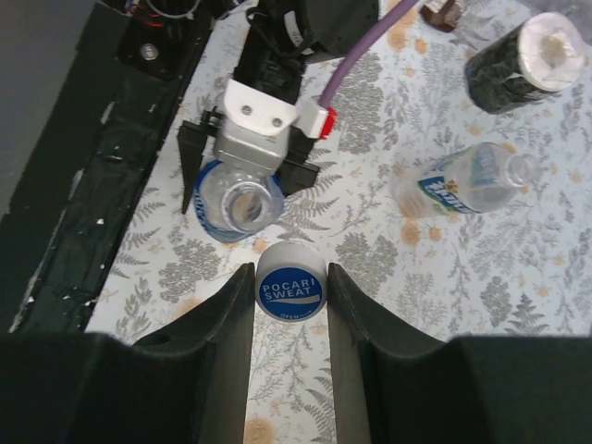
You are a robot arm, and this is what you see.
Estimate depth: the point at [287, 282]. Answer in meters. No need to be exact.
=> 0.14 m.
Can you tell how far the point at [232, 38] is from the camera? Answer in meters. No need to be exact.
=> 0.46 m.
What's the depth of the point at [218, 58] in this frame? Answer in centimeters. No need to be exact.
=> 46 cm.
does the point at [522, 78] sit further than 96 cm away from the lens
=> Nope.
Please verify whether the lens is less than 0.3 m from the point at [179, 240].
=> Nope.
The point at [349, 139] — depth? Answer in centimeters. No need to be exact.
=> 50 cm.
